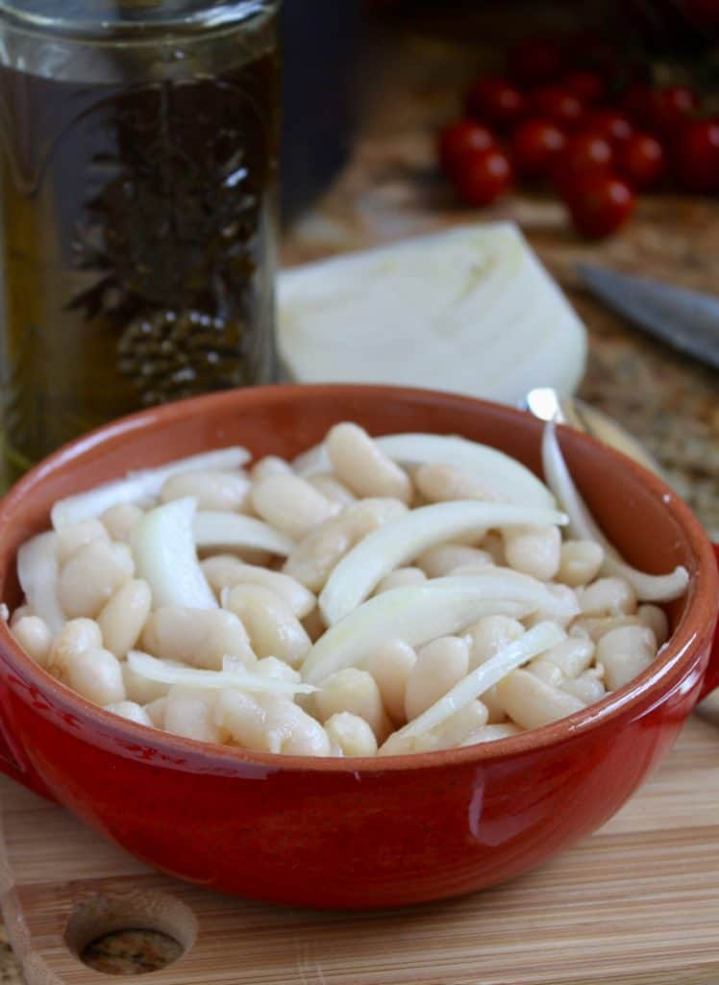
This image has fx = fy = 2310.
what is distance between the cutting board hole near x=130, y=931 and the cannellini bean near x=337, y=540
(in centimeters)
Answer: Somewhere around 9.2 cm.
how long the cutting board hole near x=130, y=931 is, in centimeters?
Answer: 2.5 cm end to end.
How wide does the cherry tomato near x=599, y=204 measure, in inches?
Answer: 0.9 in, roughly.
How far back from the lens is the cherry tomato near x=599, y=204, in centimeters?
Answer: It's 77.0 cm away.
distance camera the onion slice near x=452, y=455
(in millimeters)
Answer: The onion slice near x=452, y=455 sits about 516 mm away.
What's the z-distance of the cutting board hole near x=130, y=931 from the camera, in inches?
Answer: 17.7 in.
